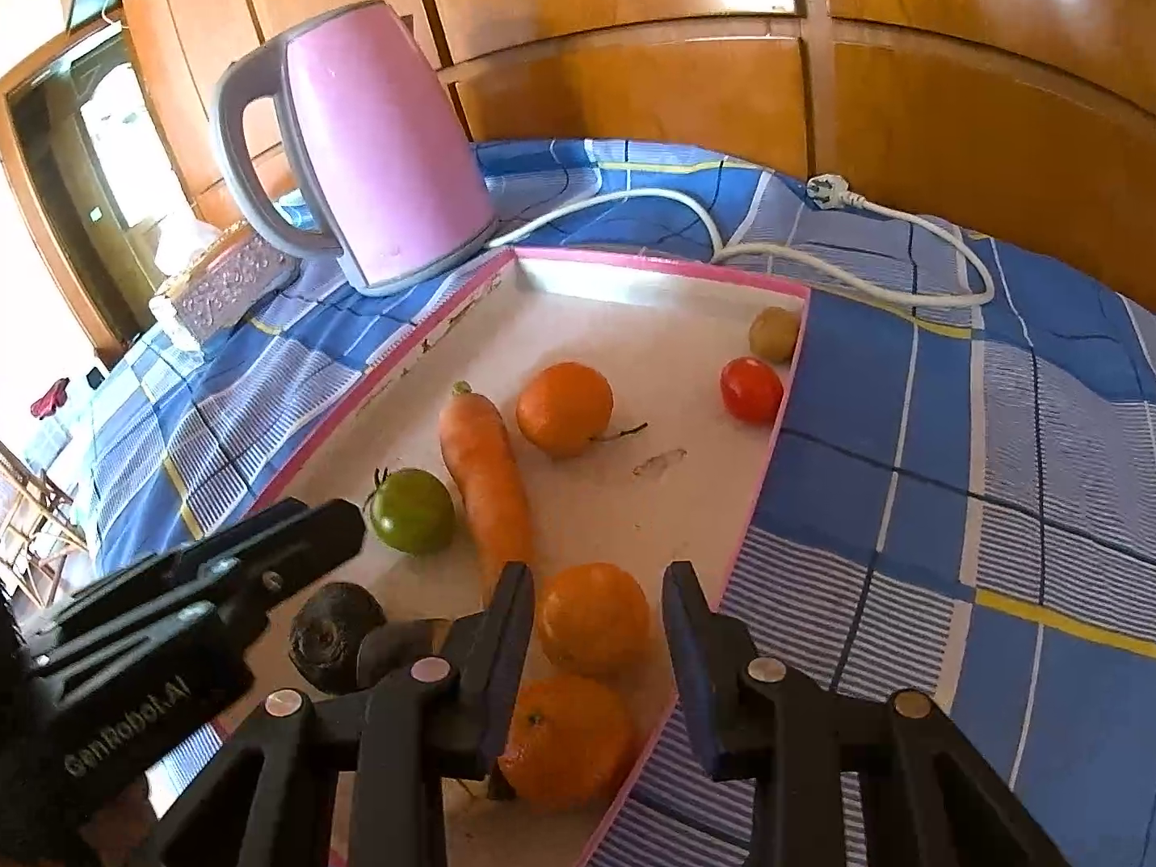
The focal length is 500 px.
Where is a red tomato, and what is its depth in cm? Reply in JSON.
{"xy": [749, 383], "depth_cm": 19.9}
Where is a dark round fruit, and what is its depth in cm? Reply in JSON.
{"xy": [326, 634], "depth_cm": 14.5}
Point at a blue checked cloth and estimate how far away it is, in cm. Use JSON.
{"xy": [1004, 507], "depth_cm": 15.6}
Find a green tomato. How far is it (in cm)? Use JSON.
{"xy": [412, 511], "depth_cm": 17.4}
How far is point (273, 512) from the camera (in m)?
0.137
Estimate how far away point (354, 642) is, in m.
0.143
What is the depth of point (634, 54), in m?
0.339
